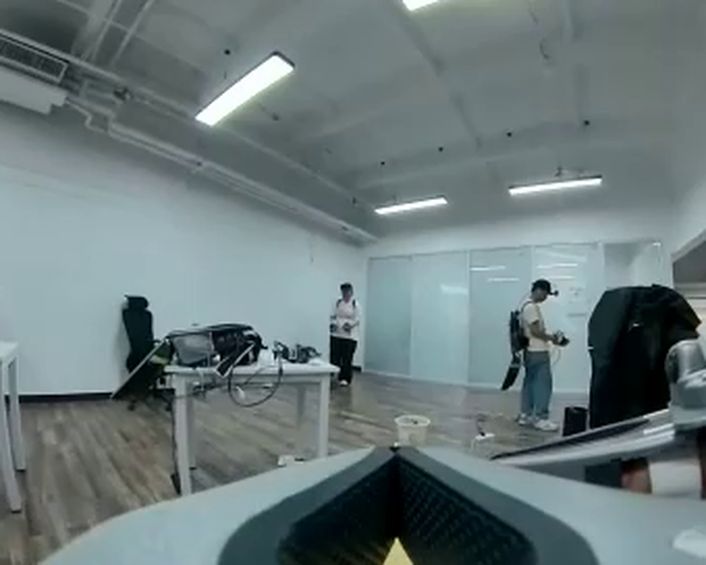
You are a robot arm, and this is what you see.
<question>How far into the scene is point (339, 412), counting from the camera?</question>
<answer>In this image, the depth of point (339, 412) is roughly 3.1 meters.</answer>
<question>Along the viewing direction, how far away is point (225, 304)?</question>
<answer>In this image, the depth of point (225, 304) is roughly 3.9 meters.</answer>
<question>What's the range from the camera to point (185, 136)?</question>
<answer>The scene depth at point (185, 136) is 3.3 meters.</answer>
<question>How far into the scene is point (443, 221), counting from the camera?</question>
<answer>Looking through the camera, point (443, 221) is about 5.2 meters away.</answer>
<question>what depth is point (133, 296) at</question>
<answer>Along the camera's viewing axis, point (133, 296) is 3.1 meters out.</answer>
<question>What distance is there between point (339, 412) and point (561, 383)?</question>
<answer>Measured point to point, point (339, 412) and point (561, 383) are 3.3 meters apart.</answer>
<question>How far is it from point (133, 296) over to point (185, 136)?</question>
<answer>In the real scene, point (133, 296) and point (185, 136) are separated by 1.9 meters, point to point.</answer>
